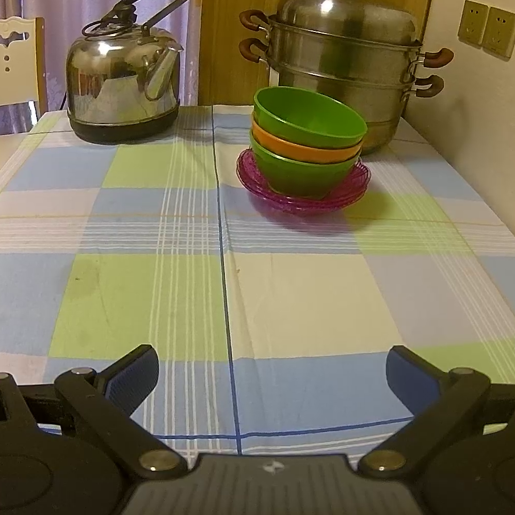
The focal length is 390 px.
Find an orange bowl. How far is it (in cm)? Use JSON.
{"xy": [306, 149], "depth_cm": 42.7}
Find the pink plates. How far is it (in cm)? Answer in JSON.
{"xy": [306, 205], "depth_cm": 46.1}
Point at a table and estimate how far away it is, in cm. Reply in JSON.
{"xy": [159, 280], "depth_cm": 39.8}
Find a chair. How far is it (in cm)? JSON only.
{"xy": [5, 79], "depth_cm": 122.8}
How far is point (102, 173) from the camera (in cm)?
54.9
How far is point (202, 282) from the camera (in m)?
0.406
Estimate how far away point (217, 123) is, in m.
0.722
